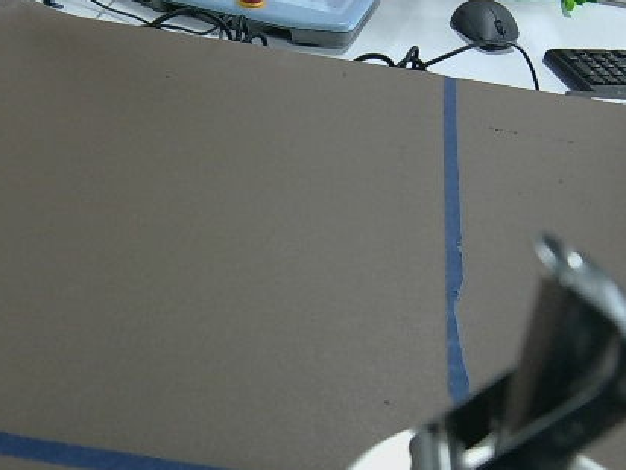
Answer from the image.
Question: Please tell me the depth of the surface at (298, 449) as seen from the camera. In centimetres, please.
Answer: 29.3 centimeters

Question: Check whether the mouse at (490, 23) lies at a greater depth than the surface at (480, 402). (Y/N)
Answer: Y

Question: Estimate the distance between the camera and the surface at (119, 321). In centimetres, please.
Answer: 33.8 centimeters

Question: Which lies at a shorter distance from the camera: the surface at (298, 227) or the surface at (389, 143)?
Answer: The surface at (298, 227)

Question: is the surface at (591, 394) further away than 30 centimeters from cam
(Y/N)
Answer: N

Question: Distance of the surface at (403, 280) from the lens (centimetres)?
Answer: 38.4 centimeters

